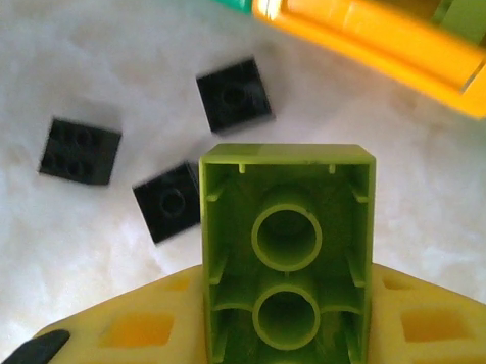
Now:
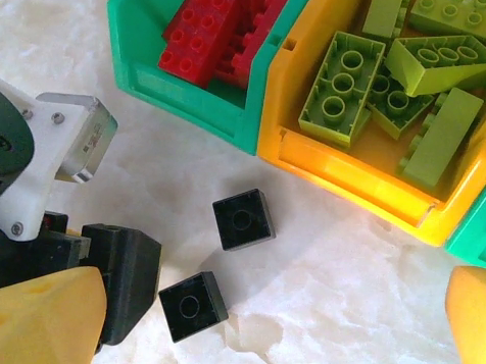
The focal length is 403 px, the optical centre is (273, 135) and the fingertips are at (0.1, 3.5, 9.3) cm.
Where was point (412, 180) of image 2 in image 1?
[457, 33]
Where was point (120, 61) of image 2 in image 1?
out of view
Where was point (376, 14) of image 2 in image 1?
out of view
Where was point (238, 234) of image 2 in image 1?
[229, 113]
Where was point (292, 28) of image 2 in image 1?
out of view
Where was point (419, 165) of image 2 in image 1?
[460, 16]
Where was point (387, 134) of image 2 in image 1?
out of view
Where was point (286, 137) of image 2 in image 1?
out of view
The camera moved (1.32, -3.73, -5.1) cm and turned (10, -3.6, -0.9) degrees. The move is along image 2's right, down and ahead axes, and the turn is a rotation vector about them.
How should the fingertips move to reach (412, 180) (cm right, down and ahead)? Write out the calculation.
In image 1: (457, 33)
Lens distortion: small
Without the rotation = (457, 33) rotated by (-10, 3.6, 0.9) degrees = (484, 106)
Parallax in y = 106 - 180 = -74 px
Pixels from centre = 106 - 135 = -29 px
Depth = (focal length * move down - pixels from centre * move ahead) / parallax = (403 * (-3.73) - (-29) * (-5.1)) / (-74) = (-1503.19 - 147.9) / (-74) = -1651.09 / (-74) = 22.3 cm
Right of the camera = (x - centre x) * depth / focal length = (412 - 273) * 22.3 / 403 = 7.7 cm
Down from the camera = (y - centre y) * depth / focal length = (180 - 135) * 22.3 / 403 = 2.5 cm
From the fingertips = (right, down, depth) - fingertips = (7.7, 2.5, 22.3) - (0.1, 3.5, 9.3) = (7.6, -1.0, 13.0) cm
Between the fingers? no
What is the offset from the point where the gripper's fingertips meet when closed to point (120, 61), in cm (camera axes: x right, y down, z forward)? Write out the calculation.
In image 1: out of view, so can't triangulate
Depth ≈ 27.2 cm
Right of the camera = (x - centre x) * depth / focal length = (120 - 273) * 27.2 / 403 = -10.3 cm
Down from the camera = (y - centre y) * depth / focal length = (61 - 135) * 27.2 / 403 = -5.0 cm
From the fingertips = (right, down, depth) - fingertips = (-10.3, -5.0, 27.2) - (0.1, 3.5, 9.3) = (-10.4, -8.5, 17.9) cm
Between the fingers? no
